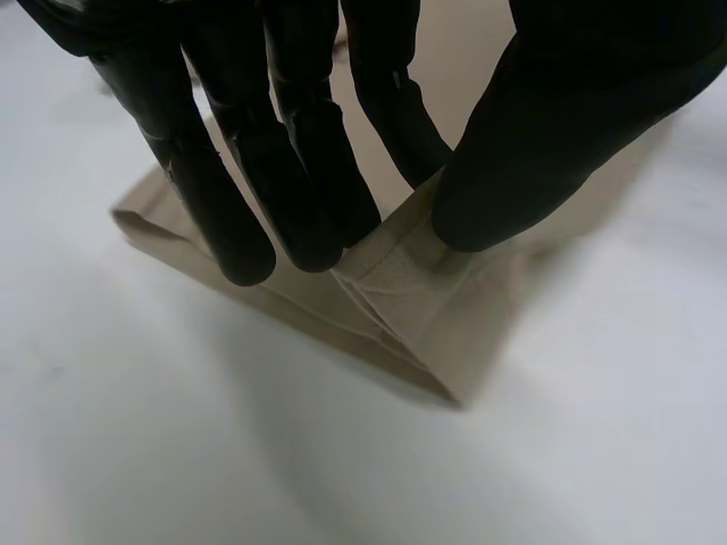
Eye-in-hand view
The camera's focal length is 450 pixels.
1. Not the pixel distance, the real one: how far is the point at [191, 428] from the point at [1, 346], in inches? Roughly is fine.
5 inches.
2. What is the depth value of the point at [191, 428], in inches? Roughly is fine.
7 inches.
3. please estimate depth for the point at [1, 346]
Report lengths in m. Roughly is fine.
0.22 meters.
